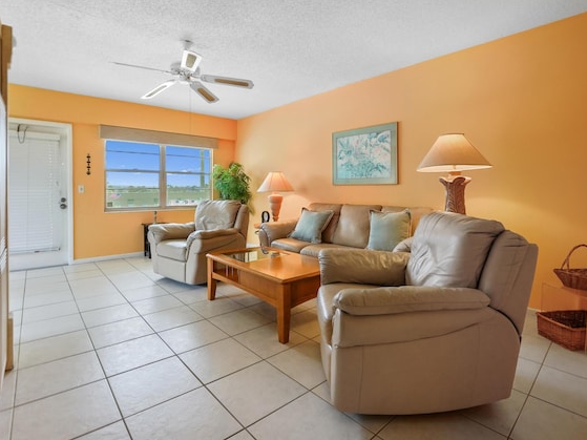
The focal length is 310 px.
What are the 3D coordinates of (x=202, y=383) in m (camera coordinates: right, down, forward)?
(-0.50, 0.90, 1.71)

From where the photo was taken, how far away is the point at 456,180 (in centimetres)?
262

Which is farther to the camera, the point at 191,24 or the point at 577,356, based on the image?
the point at 191,24

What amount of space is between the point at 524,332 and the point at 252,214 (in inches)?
172

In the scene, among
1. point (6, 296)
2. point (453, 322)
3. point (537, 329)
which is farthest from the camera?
point (537, 329)

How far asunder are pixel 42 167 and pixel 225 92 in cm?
275

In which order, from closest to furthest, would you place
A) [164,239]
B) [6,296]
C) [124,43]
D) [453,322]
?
[453,322], [6,296], [124,43], [164,239]

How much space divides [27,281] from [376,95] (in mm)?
4664

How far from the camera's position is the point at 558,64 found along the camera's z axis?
8.46 feet

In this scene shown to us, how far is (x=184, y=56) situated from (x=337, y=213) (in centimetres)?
240

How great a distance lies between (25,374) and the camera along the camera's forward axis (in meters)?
1.77

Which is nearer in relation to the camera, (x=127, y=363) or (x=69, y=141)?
(x=127, y=363)

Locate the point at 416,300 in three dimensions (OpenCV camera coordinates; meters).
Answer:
(0.52, 0.34, 1.35)

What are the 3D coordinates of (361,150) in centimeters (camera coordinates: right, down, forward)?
(86, -88, 399)

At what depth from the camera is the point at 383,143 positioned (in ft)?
12.3

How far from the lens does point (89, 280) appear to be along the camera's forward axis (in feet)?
12.0

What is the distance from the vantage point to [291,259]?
2857 mm

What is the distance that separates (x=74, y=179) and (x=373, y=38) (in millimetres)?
4328

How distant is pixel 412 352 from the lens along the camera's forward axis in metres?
1.37

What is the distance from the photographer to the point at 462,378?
1.42m

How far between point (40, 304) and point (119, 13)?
2.65 m

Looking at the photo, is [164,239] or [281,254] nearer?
[281,254]

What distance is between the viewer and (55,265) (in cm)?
442
